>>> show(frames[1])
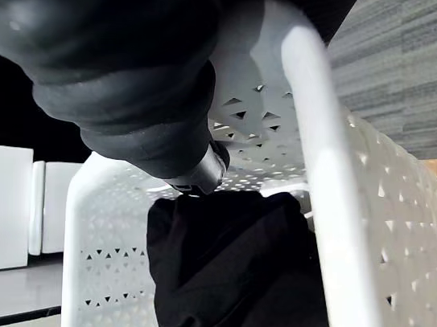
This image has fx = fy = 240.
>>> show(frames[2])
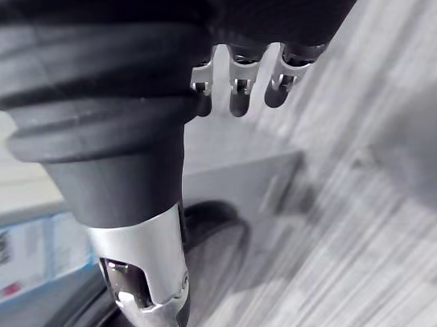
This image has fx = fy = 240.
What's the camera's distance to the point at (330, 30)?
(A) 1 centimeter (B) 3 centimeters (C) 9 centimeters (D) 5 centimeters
C
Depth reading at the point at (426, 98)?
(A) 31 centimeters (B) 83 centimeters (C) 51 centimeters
C
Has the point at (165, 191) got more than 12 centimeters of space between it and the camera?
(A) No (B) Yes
A
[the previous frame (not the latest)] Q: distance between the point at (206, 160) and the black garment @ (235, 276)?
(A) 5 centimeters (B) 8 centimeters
B
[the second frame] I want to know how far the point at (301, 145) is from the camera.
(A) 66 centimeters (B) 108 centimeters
A
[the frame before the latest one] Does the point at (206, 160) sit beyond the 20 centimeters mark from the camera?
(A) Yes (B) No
B
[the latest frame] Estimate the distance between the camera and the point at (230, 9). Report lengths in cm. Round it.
6 centimeters
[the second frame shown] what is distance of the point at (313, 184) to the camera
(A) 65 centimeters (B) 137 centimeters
A
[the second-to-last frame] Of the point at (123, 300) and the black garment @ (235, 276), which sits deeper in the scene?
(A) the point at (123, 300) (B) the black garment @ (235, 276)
A
